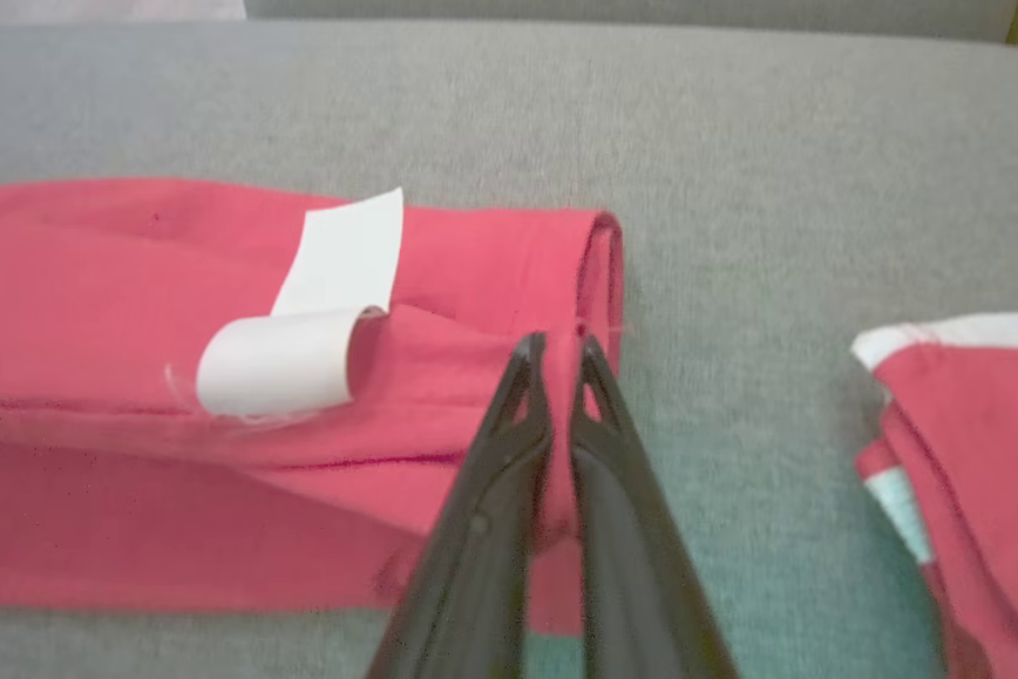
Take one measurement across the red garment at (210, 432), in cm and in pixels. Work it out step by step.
Actual size ≈ 11.9 cm
Opposite edges: (210, 183), (210, 609)
Size in the image = 609 - 183 = 426 px
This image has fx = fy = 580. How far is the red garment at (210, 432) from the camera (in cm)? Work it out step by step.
Depth = focal length × actual size / size in the image = 580 × 11.9 / 426 = 16.2 cm
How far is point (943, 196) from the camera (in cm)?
19.7
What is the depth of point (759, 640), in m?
0.13
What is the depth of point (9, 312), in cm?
12.7
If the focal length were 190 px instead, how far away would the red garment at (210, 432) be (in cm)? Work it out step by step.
Depth = focal length × actual size / size in the image = 190 × 11.9 / 426 = 5.3 cm
